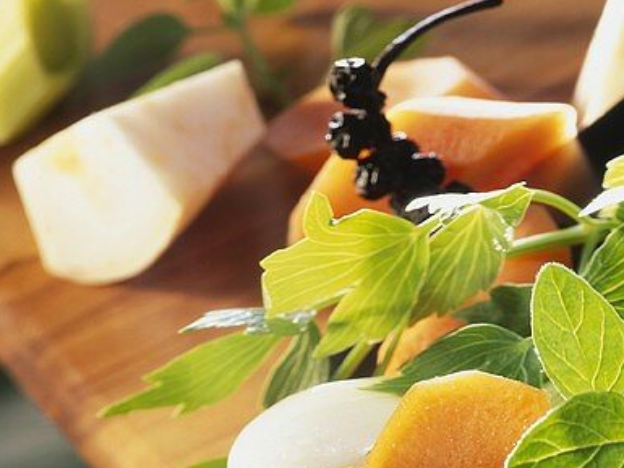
From the lens, the string of peppercorns is about 525 millimeters away.
